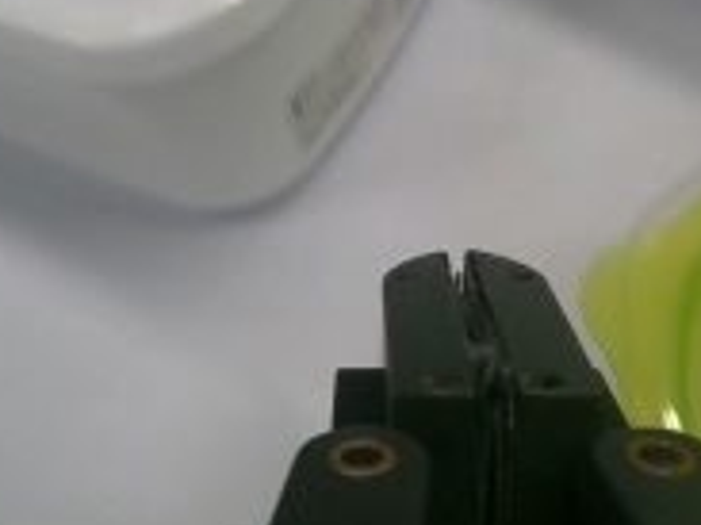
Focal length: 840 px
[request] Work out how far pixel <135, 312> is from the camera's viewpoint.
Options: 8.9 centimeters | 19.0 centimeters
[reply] 19.0 centimeters
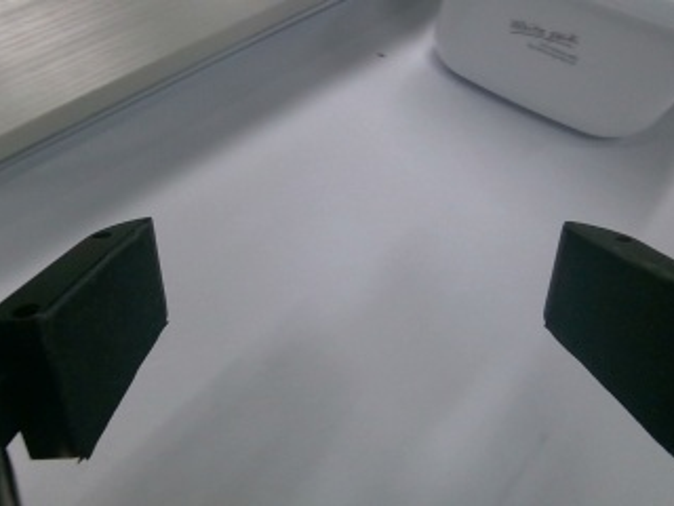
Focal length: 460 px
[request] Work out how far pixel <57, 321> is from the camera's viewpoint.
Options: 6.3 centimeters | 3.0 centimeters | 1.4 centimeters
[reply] 6.3 centimeters
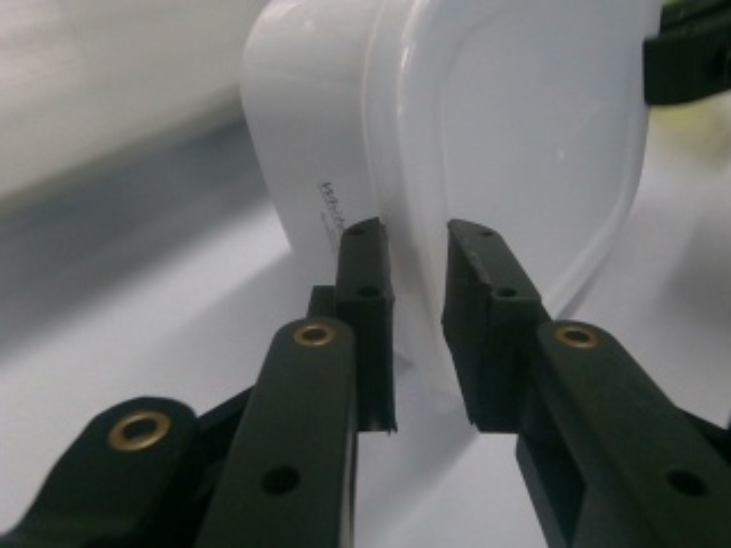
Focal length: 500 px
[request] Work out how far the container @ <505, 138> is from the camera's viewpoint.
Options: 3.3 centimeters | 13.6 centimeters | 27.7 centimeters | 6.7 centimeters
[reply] 13.6 centimeters
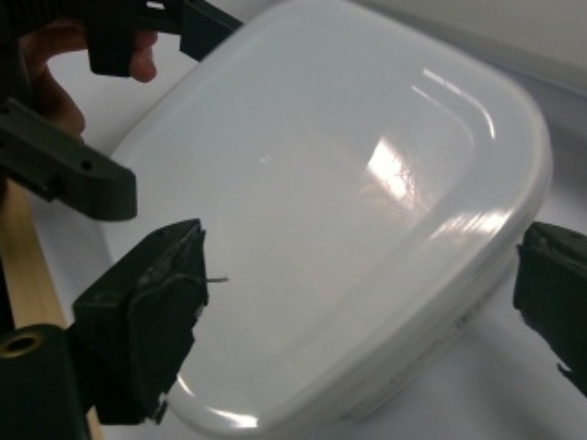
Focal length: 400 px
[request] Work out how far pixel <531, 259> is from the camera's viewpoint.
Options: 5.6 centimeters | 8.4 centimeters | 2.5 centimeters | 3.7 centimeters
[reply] 8.4 centimeters
